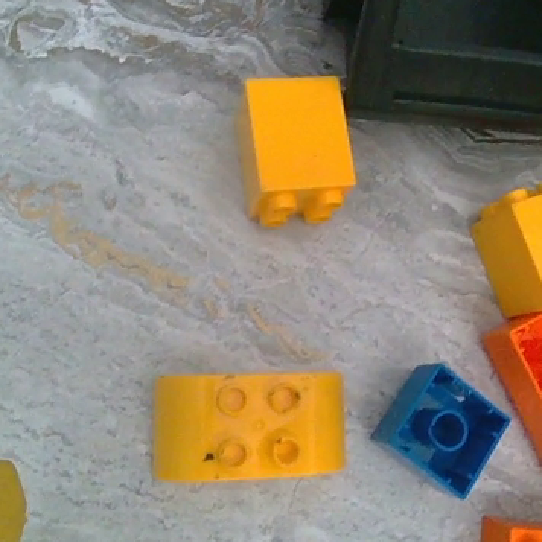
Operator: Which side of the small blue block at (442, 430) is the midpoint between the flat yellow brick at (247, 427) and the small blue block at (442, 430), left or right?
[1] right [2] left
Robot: 2
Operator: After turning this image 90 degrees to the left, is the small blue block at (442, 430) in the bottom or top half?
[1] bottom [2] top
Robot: 2
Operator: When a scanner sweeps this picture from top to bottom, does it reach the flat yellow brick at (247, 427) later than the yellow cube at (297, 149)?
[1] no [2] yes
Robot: 2
